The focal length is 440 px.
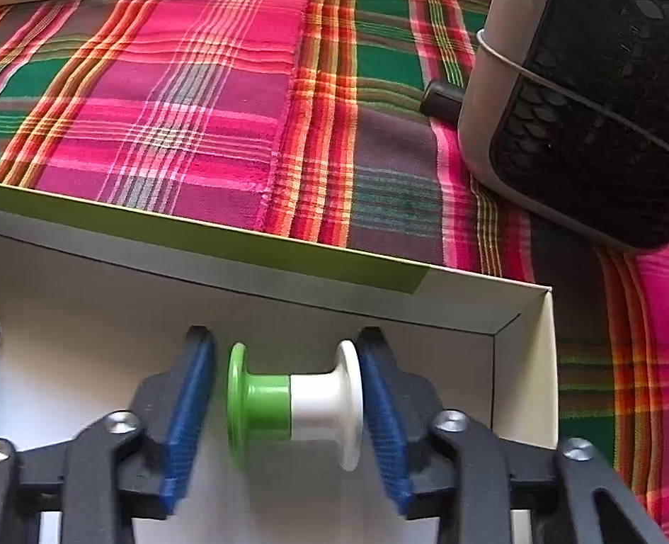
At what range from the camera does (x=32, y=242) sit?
5.19 inches

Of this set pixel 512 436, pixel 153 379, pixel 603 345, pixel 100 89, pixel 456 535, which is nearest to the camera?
pixel 456 535

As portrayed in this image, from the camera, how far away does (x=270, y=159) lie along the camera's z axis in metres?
0.169

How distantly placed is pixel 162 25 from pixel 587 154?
229 millimetres

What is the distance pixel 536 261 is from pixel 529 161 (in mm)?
41

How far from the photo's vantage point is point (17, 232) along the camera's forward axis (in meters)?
0.127

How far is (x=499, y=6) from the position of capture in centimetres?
11.8

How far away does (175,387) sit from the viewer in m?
0.088

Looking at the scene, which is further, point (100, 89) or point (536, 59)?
point (100, 89)

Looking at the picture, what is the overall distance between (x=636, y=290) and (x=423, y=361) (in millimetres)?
115

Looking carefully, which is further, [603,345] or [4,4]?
[4,4]

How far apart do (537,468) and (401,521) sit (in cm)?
5.4

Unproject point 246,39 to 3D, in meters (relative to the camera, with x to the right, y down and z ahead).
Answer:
(-0.046, -0.126, 0.209)

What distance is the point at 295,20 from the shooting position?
0.225 meters

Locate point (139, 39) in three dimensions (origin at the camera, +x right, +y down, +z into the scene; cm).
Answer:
(-10.8, -13.0, 20.2)

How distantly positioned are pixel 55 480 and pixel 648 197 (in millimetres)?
193

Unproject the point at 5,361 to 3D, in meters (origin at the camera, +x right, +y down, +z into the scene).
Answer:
(-0.107, 0.033, 0.112)

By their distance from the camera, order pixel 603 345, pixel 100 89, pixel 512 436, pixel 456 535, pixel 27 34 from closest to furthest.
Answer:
pixel 456 535
pixel 512 436
pixel 603 345
pixel 100 89
pixel 27 34

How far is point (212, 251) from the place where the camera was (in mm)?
116

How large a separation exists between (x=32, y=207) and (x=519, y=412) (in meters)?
0.159

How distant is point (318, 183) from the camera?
6.50 inches

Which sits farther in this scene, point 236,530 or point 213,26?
point 213,26

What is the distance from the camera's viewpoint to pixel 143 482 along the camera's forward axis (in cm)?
6.6
